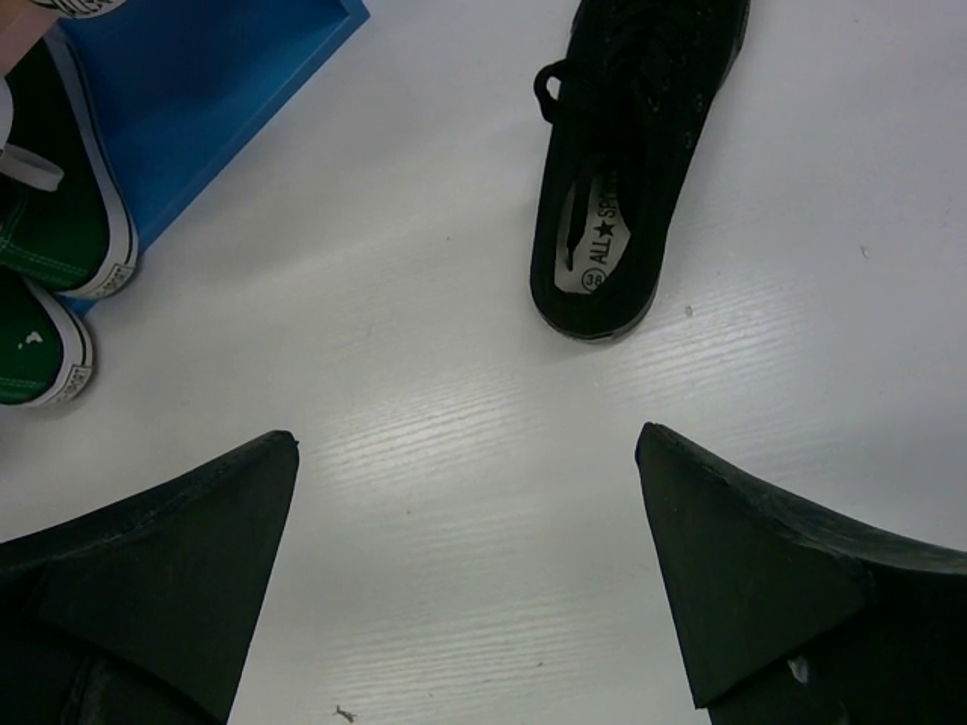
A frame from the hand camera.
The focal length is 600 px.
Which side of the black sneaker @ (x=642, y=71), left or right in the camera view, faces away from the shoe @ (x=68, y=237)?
Right
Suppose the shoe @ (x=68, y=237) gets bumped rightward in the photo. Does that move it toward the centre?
Yes
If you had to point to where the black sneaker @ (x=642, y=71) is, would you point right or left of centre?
Right
